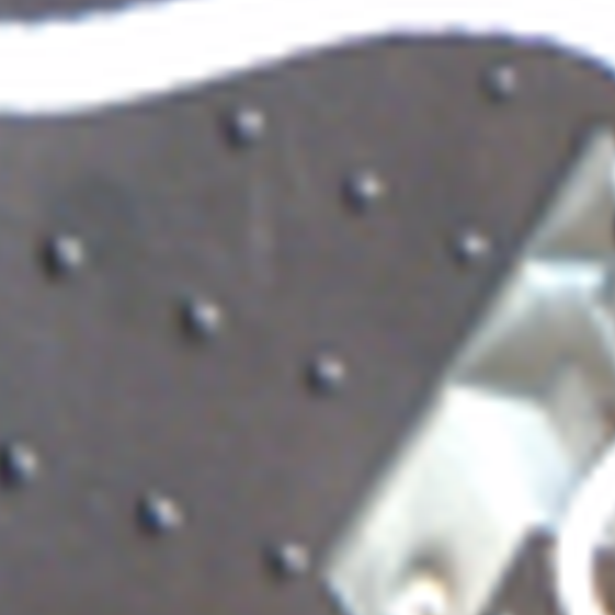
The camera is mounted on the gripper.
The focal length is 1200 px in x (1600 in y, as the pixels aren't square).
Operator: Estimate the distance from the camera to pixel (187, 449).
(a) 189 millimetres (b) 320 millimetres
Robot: a
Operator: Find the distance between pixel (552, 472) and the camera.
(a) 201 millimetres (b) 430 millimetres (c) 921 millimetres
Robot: a
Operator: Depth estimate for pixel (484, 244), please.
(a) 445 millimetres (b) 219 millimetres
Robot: b
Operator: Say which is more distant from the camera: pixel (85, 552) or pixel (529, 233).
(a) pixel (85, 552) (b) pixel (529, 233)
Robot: b
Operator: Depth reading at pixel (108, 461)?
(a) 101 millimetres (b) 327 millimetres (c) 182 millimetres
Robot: c
